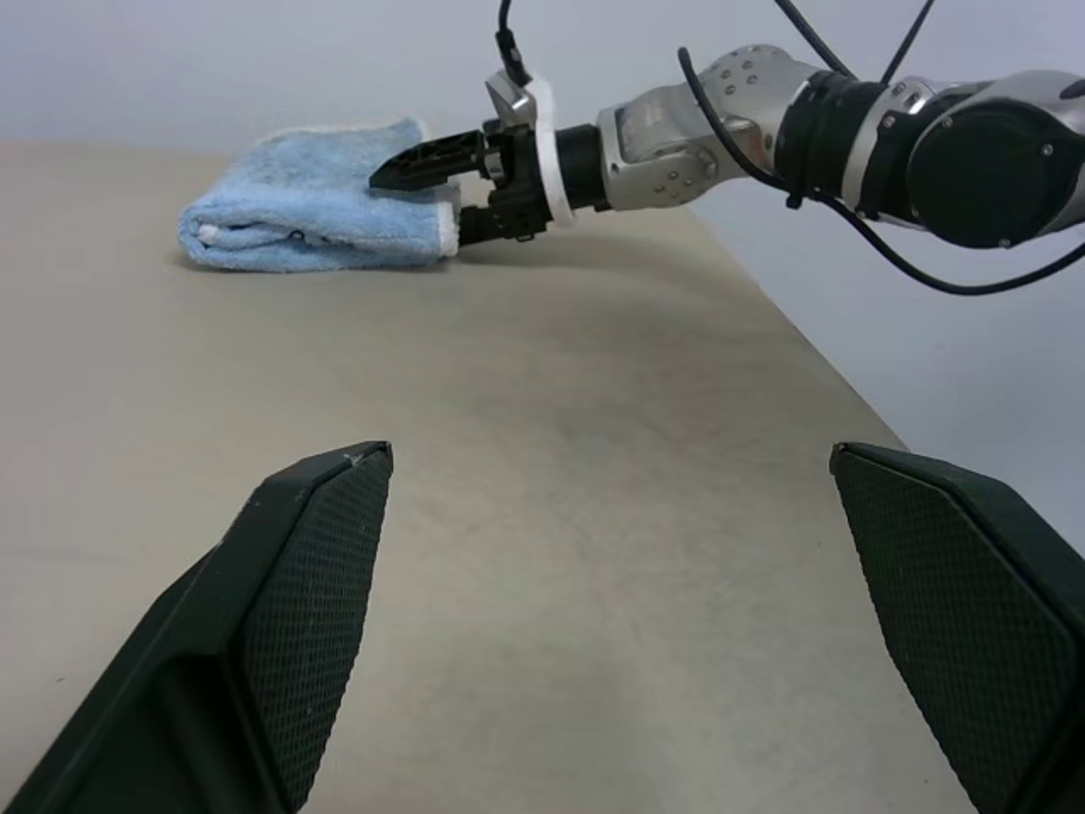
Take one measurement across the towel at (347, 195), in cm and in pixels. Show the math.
Real span ≈ 14.4 cm
Opposite edges: (192, 203), (458, 190)
Apparent span = √((458 - 192)² + (203 - 190)²) = 266 px
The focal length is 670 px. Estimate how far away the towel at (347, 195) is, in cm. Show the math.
Distance = focal length × real span / apparent span = 670 × 14.4 / 266 = 36.3 cm
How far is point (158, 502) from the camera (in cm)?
20.3
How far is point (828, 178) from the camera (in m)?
0.303
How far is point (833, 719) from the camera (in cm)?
16.7
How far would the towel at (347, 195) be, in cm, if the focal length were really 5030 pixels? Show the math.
Distance = focal length × real span / apparent span = 5030 × 14.4 / 266 = 272.3 cm
